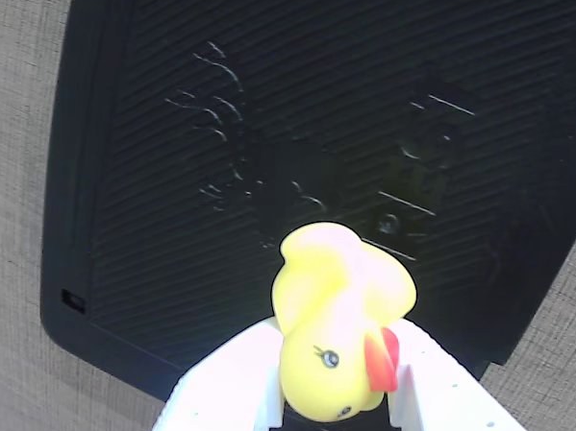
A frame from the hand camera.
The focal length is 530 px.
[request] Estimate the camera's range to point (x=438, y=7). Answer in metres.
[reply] roughly 0.086 m
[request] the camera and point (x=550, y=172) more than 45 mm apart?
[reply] yep
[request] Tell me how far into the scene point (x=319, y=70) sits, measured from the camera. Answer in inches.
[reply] roughly 3.8 in
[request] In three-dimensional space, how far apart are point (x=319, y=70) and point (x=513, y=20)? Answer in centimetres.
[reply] roughly 3.9 cm
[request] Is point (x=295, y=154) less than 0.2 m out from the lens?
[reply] yep
